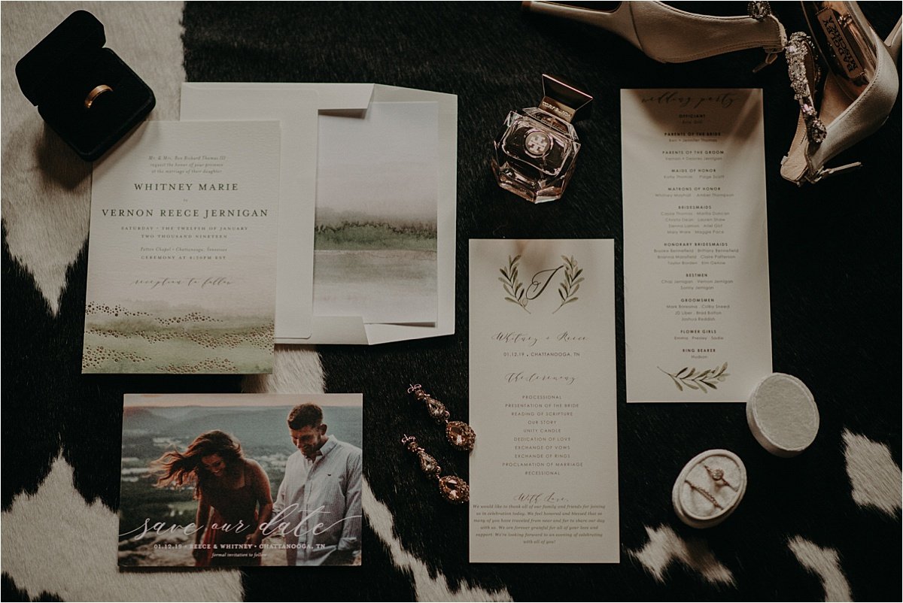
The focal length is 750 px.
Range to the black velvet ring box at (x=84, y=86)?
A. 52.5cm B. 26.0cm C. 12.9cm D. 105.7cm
A
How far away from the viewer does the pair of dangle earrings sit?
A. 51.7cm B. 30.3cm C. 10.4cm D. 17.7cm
A
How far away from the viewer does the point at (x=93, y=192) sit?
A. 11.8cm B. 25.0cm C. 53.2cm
C
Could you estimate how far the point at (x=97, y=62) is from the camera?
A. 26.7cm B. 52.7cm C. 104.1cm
B
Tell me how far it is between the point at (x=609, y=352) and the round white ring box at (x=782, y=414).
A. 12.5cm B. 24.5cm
A
